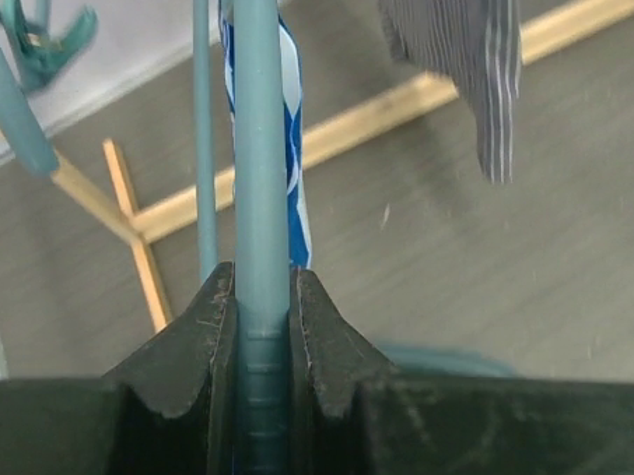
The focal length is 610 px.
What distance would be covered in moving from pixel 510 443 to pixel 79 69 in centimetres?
78.6

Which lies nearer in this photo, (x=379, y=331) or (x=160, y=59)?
(x=379, y=331)

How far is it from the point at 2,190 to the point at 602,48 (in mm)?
715

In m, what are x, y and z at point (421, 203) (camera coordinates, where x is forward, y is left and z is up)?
(0.615, -0.103, 0.035)

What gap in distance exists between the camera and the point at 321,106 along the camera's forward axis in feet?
2.248

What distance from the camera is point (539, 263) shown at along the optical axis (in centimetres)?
56.8

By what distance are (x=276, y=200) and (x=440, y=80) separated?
54.4cm

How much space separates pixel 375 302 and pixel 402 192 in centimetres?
11.9

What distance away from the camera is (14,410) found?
1.28 inches

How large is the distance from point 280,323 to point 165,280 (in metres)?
0.542

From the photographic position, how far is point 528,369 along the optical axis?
536 millimetres

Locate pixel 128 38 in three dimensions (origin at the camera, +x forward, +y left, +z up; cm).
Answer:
(72.2, 23.5, 24.7)

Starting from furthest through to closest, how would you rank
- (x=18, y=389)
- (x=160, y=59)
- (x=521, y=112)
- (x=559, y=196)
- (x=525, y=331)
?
(x=160, y=59) > (x=521, y=112) > (x=559, y=196) > (x=525, y=331) > (x=18, y=389)

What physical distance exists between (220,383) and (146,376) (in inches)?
0.45

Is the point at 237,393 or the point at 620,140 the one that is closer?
the point at 237,393

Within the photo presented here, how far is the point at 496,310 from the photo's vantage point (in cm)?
56.0

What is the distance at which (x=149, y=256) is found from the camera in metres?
0.635

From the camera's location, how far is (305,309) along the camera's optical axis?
0.361ft

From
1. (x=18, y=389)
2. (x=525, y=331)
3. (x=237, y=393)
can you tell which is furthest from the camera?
(x=525, y=331)

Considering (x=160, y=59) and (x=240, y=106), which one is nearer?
(x=240, y=106)

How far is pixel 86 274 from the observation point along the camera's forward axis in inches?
25.91

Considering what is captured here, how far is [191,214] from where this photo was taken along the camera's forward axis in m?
0.646

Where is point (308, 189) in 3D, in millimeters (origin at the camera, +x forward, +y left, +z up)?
(646, 10, 52)
